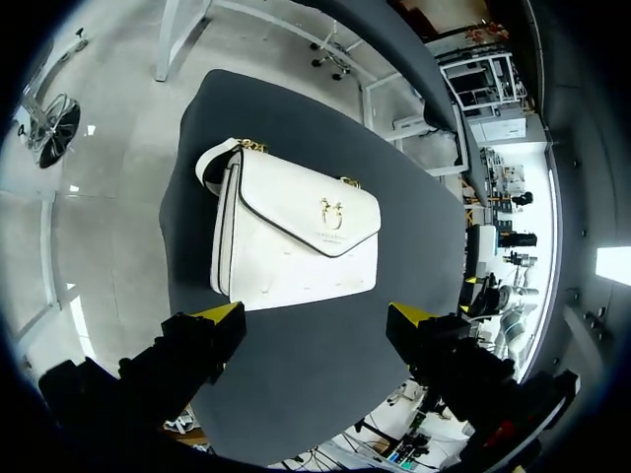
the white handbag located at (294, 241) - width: 13.1 centimeters
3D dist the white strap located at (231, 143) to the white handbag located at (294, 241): 11.1 centimeters
